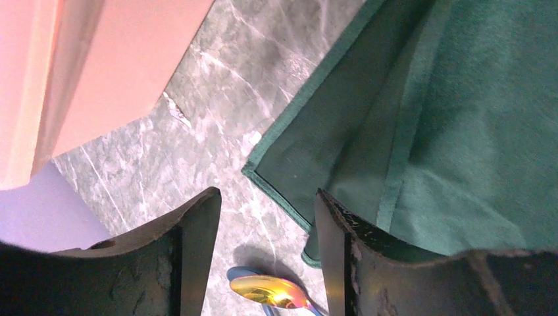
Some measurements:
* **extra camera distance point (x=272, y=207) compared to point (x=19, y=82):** 12cm
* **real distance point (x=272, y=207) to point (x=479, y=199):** 13cm
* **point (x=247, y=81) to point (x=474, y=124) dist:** 13cm
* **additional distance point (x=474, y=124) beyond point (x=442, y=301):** 9cm
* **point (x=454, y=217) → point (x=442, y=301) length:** 14cm
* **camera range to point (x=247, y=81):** 19cm
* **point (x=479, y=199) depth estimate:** 15cm
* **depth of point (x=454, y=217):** 16cm
